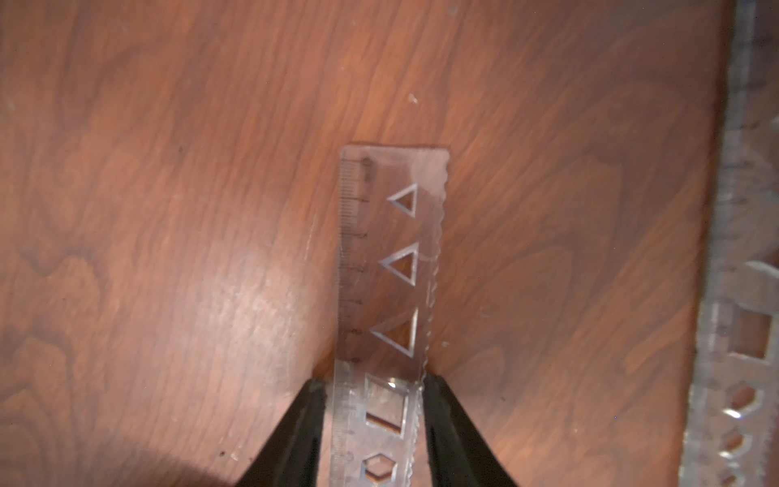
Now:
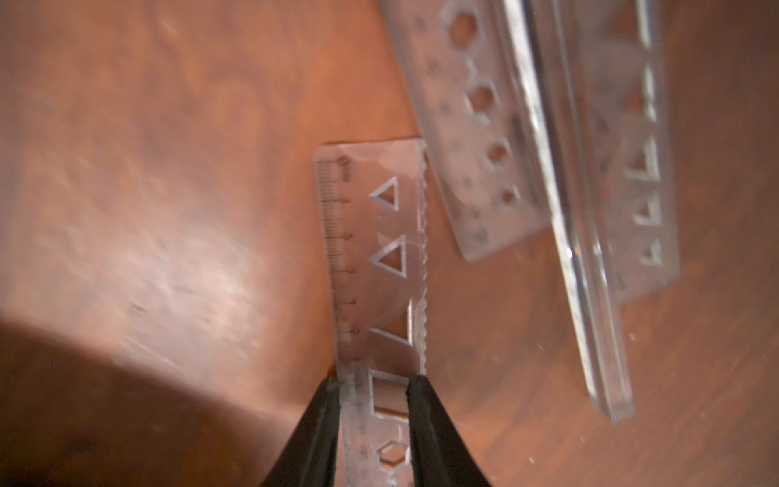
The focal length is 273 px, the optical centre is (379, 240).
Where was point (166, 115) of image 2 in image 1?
[551, 466]
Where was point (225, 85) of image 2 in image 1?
[592, 452]
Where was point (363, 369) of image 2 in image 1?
moved
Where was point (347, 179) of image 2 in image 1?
moved
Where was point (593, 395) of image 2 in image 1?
out of view
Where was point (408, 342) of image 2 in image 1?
moved
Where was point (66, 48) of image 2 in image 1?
[511, 436]
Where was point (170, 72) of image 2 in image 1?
[563, 447]
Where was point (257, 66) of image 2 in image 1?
[615, 444]
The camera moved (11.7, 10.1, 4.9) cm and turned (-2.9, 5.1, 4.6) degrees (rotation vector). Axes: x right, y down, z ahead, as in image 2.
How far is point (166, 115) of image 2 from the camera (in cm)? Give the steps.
In image 1: (551, 466)
Lens distortion: small, but non-square pixels can throw off triangulation
Depth by eye ≈ 6.8 cm
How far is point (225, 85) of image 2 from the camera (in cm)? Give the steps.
In image 1: (592, 452)
Lens distortion: small, but non-square pixels can throw off triangulation
Depth by eye ≈ 6.8 cm
